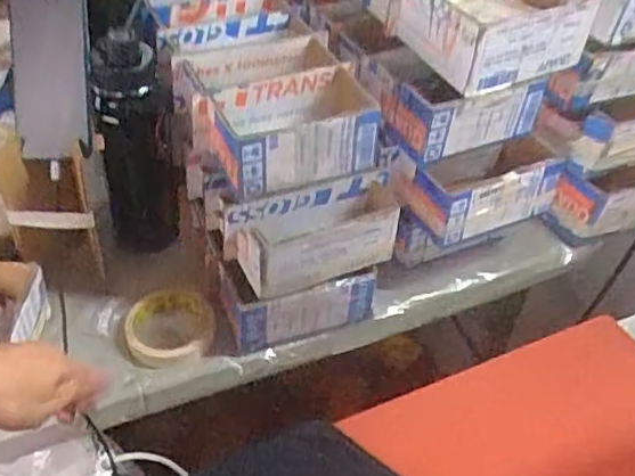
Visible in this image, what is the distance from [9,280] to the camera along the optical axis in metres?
0.748

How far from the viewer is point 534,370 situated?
1.908 ft

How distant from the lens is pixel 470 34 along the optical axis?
2.187ft

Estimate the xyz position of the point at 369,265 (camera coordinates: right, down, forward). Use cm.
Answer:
(5.6, 3.0, 75.6)

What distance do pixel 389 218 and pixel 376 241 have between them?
33 mm

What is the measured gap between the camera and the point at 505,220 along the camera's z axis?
81.3cm

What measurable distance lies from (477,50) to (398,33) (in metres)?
0.130

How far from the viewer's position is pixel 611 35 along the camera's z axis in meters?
0.756

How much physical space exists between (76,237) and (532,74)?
0.531 meters

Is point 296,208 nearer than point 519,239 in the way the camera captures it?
Yes

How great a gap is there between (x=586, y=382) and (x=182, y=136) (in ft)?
1.679

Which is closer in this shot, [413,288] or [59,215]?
[59,215]

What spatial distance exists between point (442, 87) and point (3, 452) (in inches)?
23.43

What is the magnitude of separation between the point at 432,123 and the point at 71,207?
0.381m

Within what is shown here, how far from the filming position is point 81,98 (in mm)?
728

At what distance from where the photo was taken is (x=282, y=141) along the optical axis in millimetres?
683

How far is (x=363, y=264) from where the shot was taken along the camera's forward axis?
2.460ft

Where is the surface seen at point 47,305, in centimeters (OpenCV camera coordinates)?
(-29.5, 7.4, 76.0)

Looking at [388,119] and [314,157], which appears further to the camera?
[388,119]

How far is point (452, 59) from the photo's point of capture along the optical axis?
2.454ft

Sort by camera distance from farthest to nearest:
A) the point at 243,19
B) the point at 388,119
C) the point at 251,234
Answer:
1. the point at 243,19
2. the point at 388,119
3. the point at 251,234

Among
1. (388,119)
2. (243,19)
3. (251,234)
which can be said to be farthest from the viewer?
(243,19)

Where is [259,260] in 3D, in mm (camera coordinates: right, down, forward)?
(-57, 22, 691)
